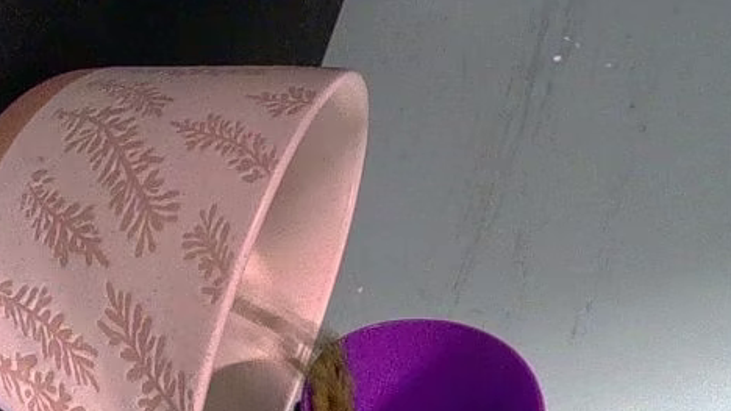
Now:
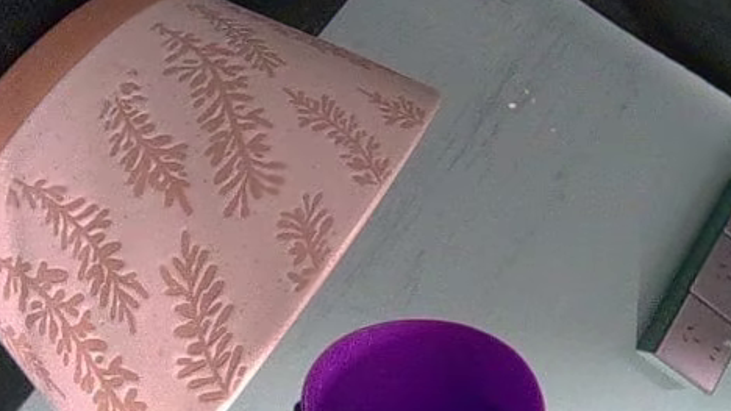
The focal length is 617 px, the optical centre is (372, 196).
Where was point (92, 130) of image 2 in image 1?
[18, 222]
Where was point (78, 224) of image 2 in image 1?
[29, 309]
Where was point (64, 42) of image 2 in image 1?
out of view
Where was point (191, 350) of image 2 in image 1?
[145, 390]
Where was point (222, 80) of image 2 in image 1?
[115, 136]
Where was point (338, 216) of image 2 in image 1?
[234, 219]
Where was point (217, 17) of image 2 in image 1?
[113, 84]
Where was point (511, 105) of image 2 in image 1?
[556, 58]
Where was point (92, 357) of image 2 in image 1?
out of view
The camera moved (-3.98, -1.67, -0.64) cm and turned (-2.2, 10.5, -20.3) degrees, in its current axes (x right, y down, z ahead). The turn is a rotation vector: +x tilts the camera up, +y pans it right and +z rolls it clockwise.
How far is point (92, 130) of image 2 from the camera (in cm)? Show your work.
Same point in image 1: (18, 222)
Lens distortion: small
Corrected for the turn = (18, 222) rotated by (2.2, -10.5, 20.3) degrees = (-131, 37)
Parallax in x = -131 - 92 = -223 px
Pixels from centre = -131 - 372 = -503 px
Depth = (focal length * move right - pixels from centre * move ahead) / parallax = (617 * (-3.98) - (-503) * (-0.64)) / (-223) = (-2455.66 - 321.92) / (-223) = -2777.58 / (-223) = 12.5 cm
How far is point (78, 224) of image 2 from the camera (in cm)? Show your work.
Same point in image 1: (29, 309)
Lens distortion: small
Corrected for the turn = (29, 309) rotated by (2.2, -10.5, 20.3) degrees = (-152, 135)
Parallax in x = -152 - 78 = -230 px
Pixels from centre = -152 - 372 = -524 px
Depth = (focal length * move right - pixels from centre * move ahead) / parallax = (617 * (-3.98) - (-524) * (-0.64)) / (-230) = (-2455.66 - 335.36) / (-230) = -2791.02 / (-230) = 12.1 cm
